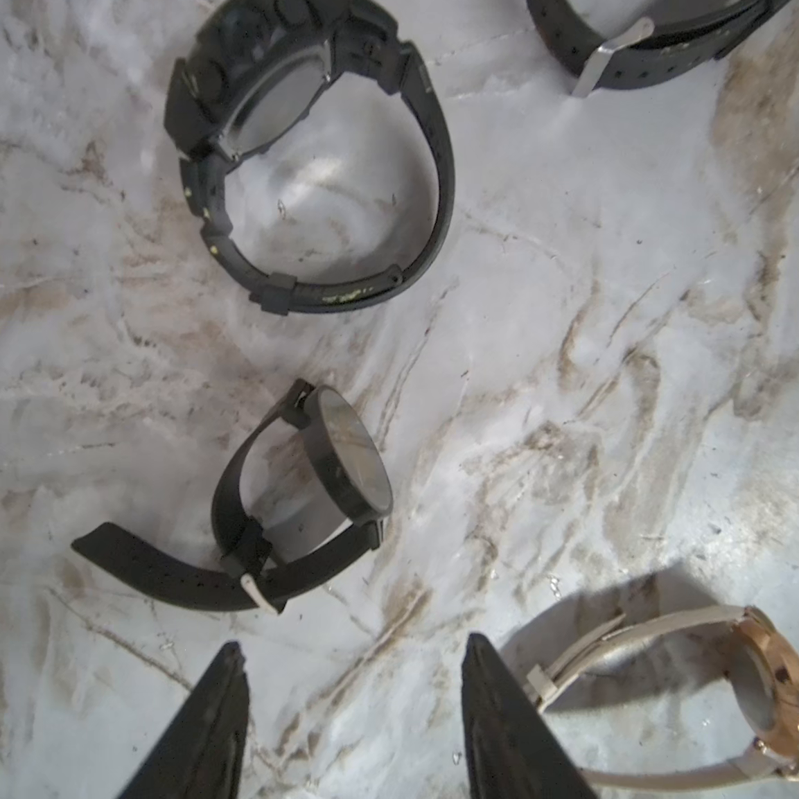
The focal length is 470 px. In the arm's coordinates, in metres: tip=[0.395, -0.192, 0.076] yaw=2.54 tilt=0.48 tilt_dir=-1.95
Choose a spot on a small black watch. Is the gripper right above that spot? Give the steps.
Small black watch: at (307, 493)
Spot straight below the gripper: (366, 560)
Offset right in the image ≈ -0.021 m
Offset up in the image ≈ 0.021 m
Image right, in the arm's axes = (cos(yaw), sin(yaw)) = (cos(2.54), sin(2.54)) = (-0.824, 0.566)
Image up, in the arm's axes = (-sin(yaw), cos(yaw)) = (-0.566, -0.824)
Move = offset right · image right + offset up · image up = -0.021 · (-0.824, 0.566) + 0.021 · (-0.566, -0.824) = (0.005, -0.029) m
New position = tip + move = (0.395, -0.192) + (0.005, -0.029) = (0.400, -0.221) m
Distance to move = √(0.005² + (-0.029)²) = 0.029 m
Lined up (within 0.02 m)? 0.029 ≥ 0.02, so no
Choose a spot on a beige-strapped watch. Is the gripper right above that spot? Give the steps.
Beige-strapped watch: at (695, 694)
Spot straight below the gripper: (366, 560)
Offset right in the image ≈ 0.102 m
Offset up in the image ≈ -0.036 m
Image right, in the arm's axes = (cos(yaw), sin(yaw)) = (cos(2.54), sin(2.54)) = (-0.824, 0.566)
Image up, in the arm's axes = (-sin(yaw), cos(yaw)) = (-0.566, -0.824)
Move = offset right · image right + offset up · image up = 0.102 · (-0.824, 0.566) + (-0.036) · (-0.566, -0.824) = (-0.064, 0.087) m
New position = tip + move = (0.395, -0.192) + (-0.064, 0.087) = (0.331, -0.105) m
Distance to move = √((-0.064)² + 0.087²) = 0.108 m
Lined up (within 0.02 m)? 0.108 ≥ 0.02, so no
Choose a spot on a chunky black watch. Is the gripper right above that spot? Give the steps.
Chunky black watch: at (307, 156)
Spot straight below the gripper: (366, 560)
Offset right in the image ≈ -0.020 m
Offset up in the image ≈ 0.127 m
Image right, in the arm's axes = (cos(yaw), sin(yaw)) = (cos(2.54), sin(2.54)) = (-0.824, 0.566)
Image up, in the arm's axes = (-sin(yaw), cos(yaw)) = (-0.566, -0.824)
Move = offset right · image right + offset up · image up = -0.020 · (-0.824, 0.566) + 0.127 · (-0.566, -0.824) = (-0.055, -0.116) m
New position = tip + move = (0.395, -0.192) + (-0.055, -0.116) = (0.340, -0.308) m
Distance to move = √((-0.055)² + (-0.116)²) = 0.128 m
Lined up (within 0.02 m)? 0.128 ≥ 0.02, so no
